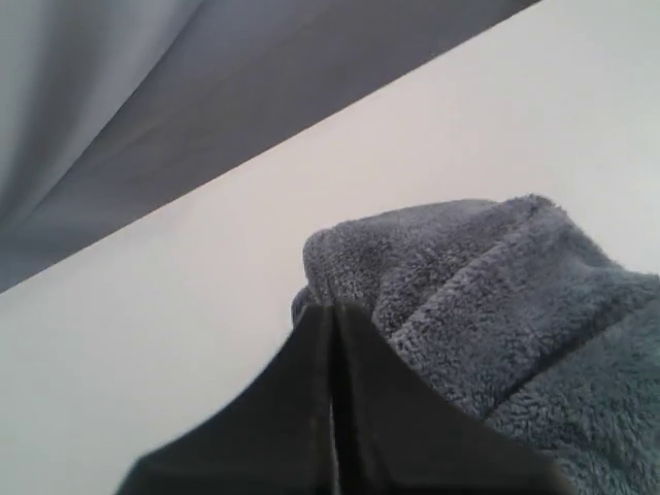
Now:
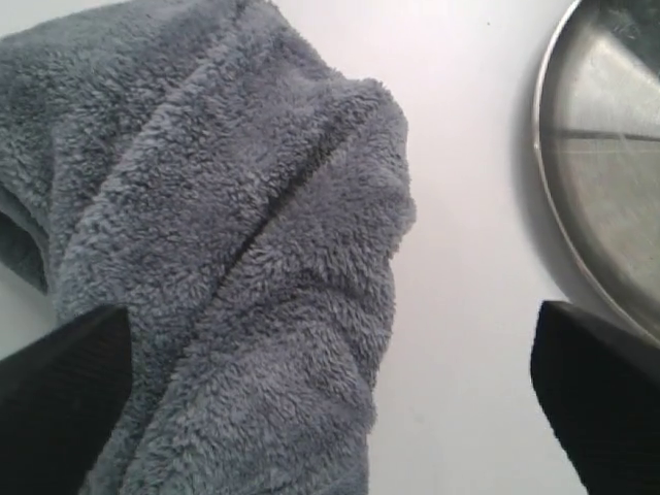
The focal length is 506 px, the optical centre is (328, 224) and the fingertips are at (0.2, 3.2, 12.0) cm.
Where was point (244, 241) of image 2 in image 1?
[513, 384]
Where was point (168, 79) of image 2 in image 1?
[471, 252]
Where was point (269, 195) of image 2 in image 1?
[541, 350]
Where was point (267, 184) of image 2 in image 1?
[540, 340]
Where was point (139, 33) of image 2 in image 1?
[455, 220]
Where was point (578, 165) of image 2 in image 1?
out of view
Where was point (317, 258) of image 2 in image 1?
[582, 414]
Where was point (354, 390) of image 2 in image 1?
out of view
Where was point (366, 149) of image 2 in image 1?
[643, 330]
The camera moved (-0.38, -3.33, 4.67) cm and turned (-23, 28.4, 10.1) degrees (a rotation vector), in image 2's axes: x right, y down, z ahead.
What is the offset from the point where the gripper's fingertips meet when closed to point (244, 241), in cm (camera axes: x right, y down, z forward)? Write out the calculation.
In image 1: (513, 384)
Lens distortion: small
Corrected for the turn = (513, 384) rotated by (23, -28.4, -10.1) degrees = (256, 160)
Disparity in y = 160 - 241 = -81 px
Pixels from centre = 160 - 224 = -64 px
Depth = (focal length * move down - pixels from centre * move ahead) / disparity = (506 * (-3.33) - (-64) * 4.67) / (-81) = (-1684.98 - (-298.88)) / (-81) = -1386.1 / (-81) = 17.1 cm
Right of the camera = (x - centre x) * depth / focal length = (244 - 328) * 17.1 / 506 = -2.8 cm
Down from the camera = (y - centre y) * depth / focal length = (241 - 224) * 17.1 / 506 = 0.6 cm
From the fingertips = (right, down, depth) - fingertips = (-2.8, 0.6, 17.1) - (0.2, 3.2, 12.0) = (-3.0, -2.6, 5.1) cm
If I closed now, would that point be between the fingertips? no
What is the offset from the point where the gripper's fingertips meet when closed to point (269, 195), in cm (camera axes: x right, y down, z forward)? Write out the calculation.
In image 1: (541, 350)
Lens distortion: small
Corrected for the turn = (541, 350) rotated by (23, -28.4, -10.1) degrees = (276, 124)
Disparity in y = 124 - 195 = -71 px
Pixels from centre = 124 - 224 = -100 px
Depth = (focal length * move down - pixels from centre * move ahead) / disparity = (506 * (-3.33) - (-100) * 4.67) / (-71) = (-1684.98 - (-467)) / (-71) = -1217.98 / (-71) = 17.2 cm
Right of the camera = (x - centre x) * depth / focal length = (269 - 328) * 17.2 / 506 = -2.0 cm
Down from the camera = (y - centre y) * depth / focal length = (195 - 224) * 17.2 / 506 = -1.0 cm
From the fingertips = (right, down, depth) - fingertips = (-2.0, -1.0, 17.2) - (0.2, 3.2, 12.0) = (-2.2, -4.2, 5.2) cm
If I closed now, would that point be between the fingertips? no
